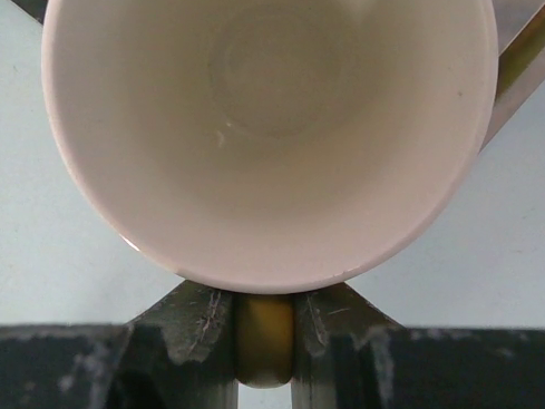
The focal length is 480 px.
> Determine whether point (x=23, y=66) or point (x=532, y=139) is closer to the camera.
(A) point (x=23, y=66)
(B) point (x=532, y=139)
A
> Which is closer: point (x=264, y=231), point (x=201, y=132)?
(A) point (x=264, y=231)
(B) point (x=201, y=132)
A
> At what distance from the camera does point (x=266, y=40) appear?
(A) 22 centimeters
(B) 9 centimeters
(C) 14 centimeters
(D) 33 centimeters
C
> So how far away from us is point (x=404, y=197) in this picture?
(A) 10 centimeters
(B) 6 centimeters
A
